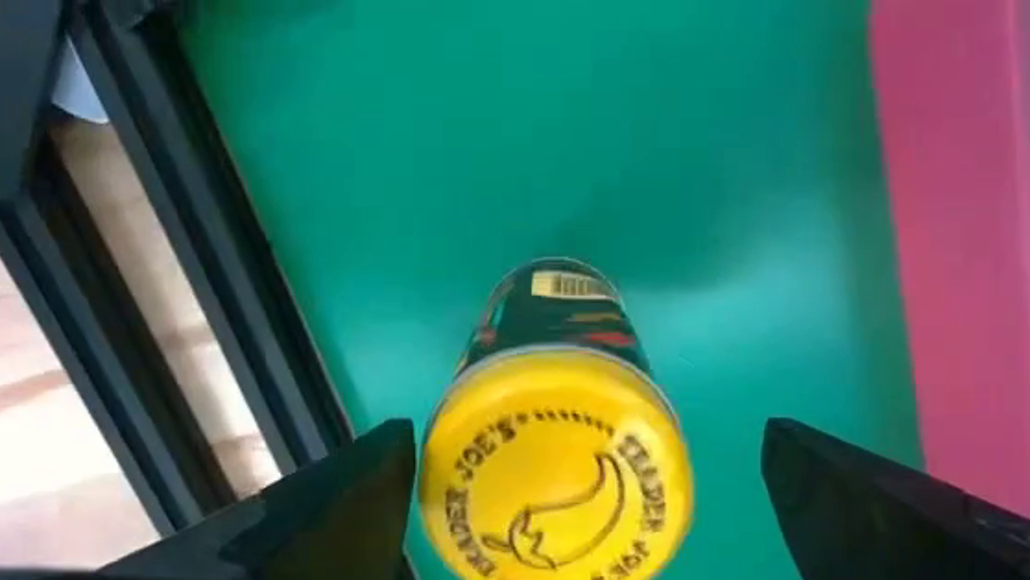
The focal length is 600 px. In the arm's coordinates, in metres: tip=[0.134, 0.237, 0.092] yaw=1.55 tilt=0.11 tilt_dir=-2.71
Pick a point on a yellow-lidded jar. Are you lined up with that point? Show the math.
Yellow-lidded jar: at (554, 484)
Spot straight below the gripper: (592, 442)
Gap right in the picture ≈ -0.006 m
Gap up in the picture ≈ -0.004 m
Picture right, in the arm's axes = (cos(yaw), sin(yaw)) = (cos(1.55), sin(1.55)) = (0.021, 1.000)
Picture up, in the arm's axes = (-sin(yaw), cos(yaw)) = (-1.000, 0.021)
Move = gap right × picture right + gap up × picture up = -0.006 × (0.021, 1.000) + (-0.004) × (-1.000, 0.021) = (0.004, -0.006) m
Target = tip + move = (0.134, 0.237) + (0.004, -0.006) = (0.138, 0.231) m
Distance to move = √(0.004² + (-0.006)²) = 0.007 m
Lined up (within 0.02 m)? 0.007 < 0.02, so yes
